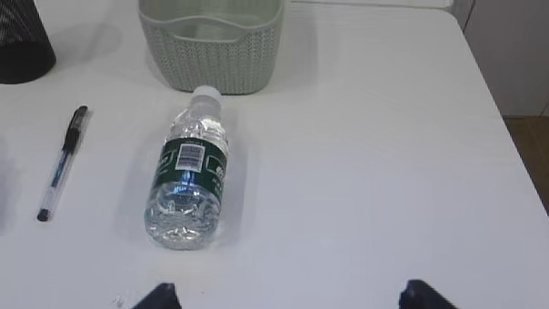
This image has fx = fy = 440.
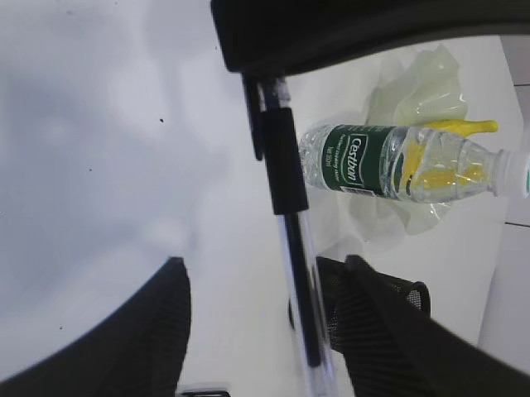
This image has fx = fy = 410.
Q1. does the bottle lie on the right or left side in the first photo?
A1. Left

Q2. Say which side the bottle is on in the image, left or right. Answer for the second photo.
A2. Right

